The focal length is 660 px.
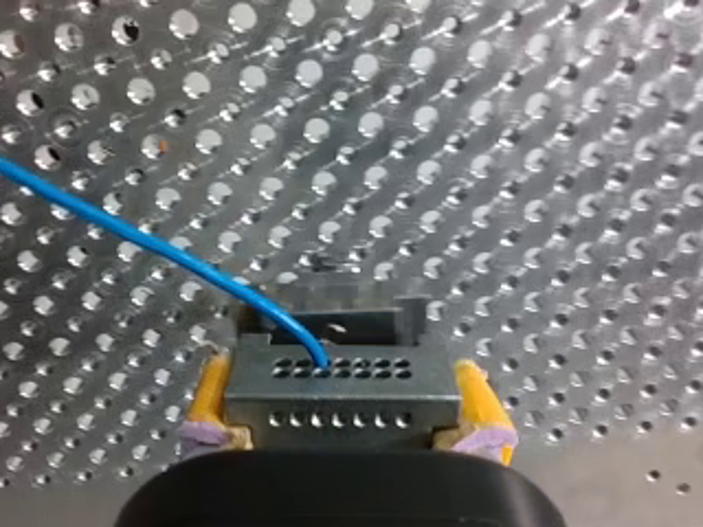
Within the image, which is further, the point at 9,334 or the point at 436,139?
the point at 9,334

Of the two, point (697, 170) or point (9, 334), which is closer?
point (697, 170)

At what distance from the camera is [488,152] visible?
24.8 centimetres

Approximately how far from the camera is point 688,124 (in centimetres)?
24.5

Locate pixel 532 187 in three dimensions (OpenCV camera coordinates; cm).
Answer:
(6.9, -2.9, 25.4)

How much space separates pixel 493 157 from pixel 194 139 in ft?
0.36

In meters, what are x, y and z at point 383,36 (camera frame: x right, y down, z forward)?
(0.011, -0.078, 0.230)

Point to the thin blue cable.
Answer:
(88, 214)

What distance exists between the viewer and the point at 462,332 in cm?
28.2

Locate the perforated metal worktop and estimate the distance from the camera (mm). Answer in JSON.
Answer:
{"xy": [578, 165], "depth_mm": 250}

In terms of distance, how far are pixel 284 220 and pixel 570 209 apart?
4.33 inches

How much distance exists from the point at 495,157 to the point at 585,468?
0.16 metres

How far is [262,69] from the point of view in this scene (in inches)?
9.18

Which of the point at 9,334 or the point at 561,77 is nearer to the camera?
the point at 561,77

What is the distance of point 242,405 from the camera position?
0.12 meters

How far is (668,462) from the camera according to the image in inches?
12.27

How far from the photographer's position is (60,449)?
0.30 metres

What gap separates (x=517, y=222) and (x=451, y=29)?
77mm

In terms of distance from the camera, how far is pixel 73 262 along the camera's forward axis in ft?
0.86
